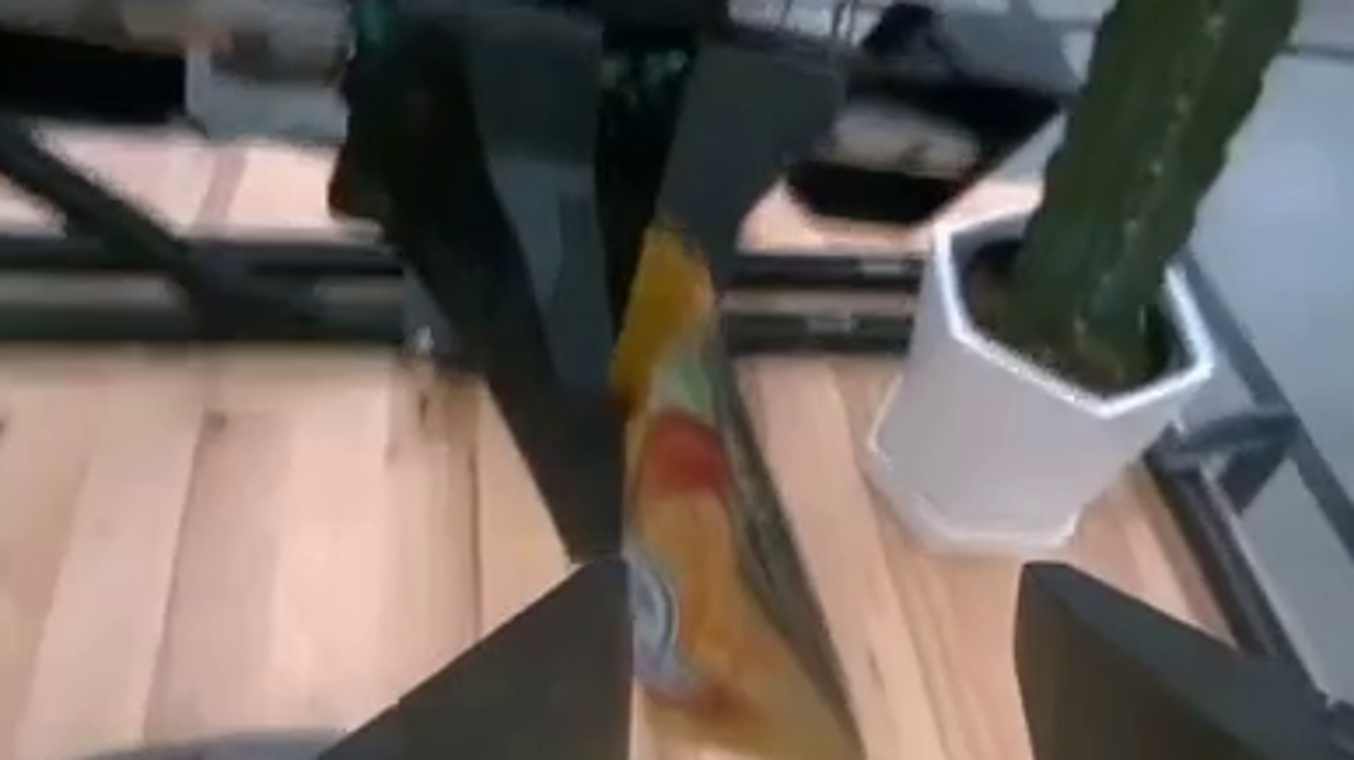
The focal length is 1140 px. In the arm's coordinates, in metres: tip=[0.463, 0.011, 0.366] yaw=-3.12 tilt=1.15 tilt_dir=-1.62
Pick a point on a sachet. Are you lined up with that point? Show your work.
Sachet: at (715, 534)
Going straight down, the gripper lands: below the image
Gap right in the image ≈ -0.008 m
Gap up in the image ≈ 0.024 m
Image right, in the arm's axes = (cos(yaw), sin(yaw)) = (cos(-3.12), sin(-3.12)) = (-1.000, -0.022)
Image up, in the arm's axes = (-sin(yaw), cos(yaw)) = (0.022, -1.000)
Move = gap right × image right + gap up × image up = -0.008 × (-1.000, -0.022) + 0.024 × (0.022, -1.000) = (0.009, -0.024) m
New position = tip + move = (0.463, 0.011) + (0.009, -0.024) = (0.472, -0.013) m
Distance to move = √(0.009² + (-0.024)²) = 0.026 m
Lined up (within 0.02 m)? 0.026 ≥ 0.02, so no
